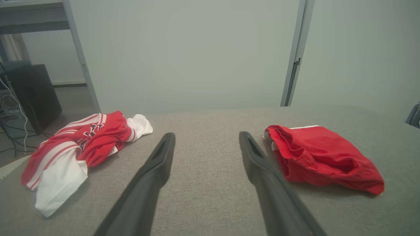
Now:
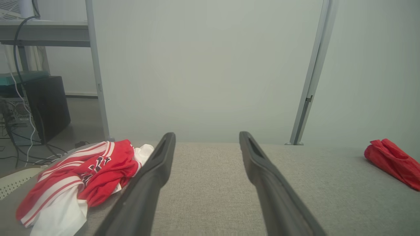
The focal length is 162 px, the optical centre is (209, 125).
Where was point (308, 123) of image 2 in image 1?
[297, 86]
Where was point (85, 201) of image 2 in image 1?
[84, 161]
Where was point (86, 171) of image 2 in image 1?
[82, 137]
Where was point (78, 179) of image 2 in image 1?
[74, 144]
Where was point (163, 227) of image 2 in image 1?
hidden
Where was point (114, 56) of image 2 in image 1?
[94, 33]
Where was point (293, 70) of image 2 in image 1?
[279, 32]
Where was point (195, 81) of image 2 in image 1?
[181, 52]
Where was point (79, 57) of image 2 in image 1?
[59, 42]
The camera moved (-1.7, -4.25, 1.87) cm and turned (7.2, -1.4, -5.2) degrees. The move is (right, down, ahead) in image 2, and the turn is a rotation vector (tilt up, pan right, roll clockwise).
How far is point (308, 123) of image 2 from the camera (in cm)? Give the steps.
Same point in image 1: (297, 86)
Lens distortion: small
With the camera's turn undone = (297, 86) rotated by (-7.2, 1.4, 5.2) degrees = (303, 115)
Shift in y = 115 - 123 = -8 px, too small to triangulate
Depth ≈ 84.4 cm
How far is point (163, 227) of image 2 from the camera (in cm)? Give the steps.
Same point in image 1: hidden, so can't triangulate
Depth ≈ 23.9 cm
